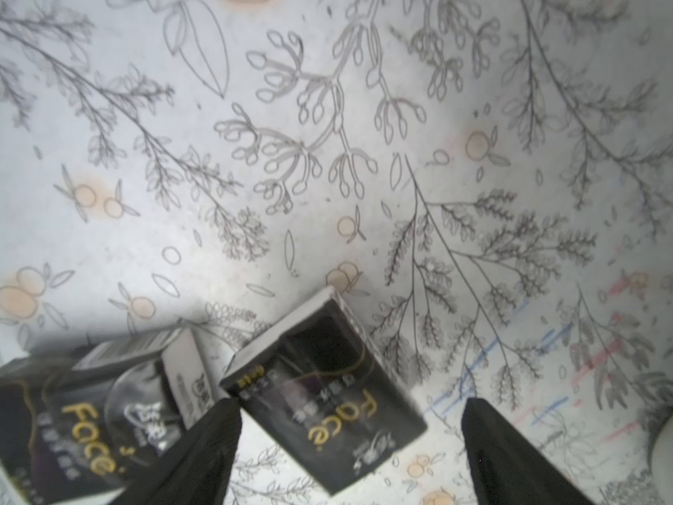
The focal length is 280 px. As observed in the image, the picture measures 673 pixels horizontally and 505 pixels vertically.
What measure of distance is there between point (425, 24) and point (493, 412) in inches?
4.53

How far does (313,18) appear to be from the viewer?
3.50 inches

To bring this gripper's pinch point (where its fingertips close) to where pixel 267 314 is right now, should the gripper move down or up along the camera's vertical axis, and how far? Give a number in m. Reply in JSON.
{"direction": "up", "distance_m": 0.028}

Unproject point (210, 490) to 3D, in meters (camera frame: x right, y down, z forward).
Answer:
(-0.035, 0.062, 0.082)

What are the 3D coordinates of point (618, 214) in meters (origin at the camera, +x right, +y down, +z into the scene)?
(0.115, -0.014, 0.109)

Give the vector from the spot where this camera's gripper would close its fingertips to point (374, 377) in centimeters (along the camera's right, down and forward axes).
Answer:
(0.7, -1.1, 0.1)

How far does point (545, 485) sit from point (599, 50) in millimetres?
127

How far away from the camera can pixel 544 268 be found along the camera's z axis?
0.114 meters

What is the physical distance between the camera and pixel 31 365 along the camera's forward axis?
0.336 ft

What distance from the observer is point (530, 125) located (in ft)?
0.325

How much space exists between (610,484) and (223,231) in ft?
0.764

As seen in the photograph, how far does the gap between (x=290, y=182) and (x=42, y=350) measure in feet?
0.367

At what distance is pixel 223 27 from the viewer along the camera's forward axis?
0.089 m

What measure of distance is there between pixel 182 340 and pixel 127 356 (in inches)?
0.63

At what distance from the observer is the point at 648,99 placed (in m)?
0.098

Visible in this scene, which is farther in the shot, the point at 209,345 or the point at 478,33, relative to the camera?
the point at 209,345

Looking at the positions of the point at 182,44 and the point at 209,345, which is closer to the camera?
the point at 182,44

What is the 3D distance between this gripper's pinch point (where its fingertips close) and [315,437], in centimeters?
1.7

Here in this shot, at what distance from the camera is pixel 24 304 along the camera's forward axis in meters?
0.108

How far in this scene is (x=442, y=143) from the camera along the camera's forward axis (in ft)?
0.327

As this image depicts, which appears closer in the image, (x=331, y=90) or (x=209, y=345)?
(x=331, y=90)

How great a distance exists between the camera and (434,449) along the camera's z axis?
135mm

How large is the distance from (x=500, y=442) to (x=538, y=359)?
0.239ft

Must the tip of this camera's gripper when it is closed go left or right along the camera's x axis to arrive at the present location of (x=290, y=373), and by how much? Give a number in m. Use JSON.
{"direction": "left", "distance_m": 0.021}

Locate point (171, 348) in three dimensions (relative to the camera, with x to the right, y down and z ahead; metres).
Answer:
(-0.055, 0.030, 0.098)
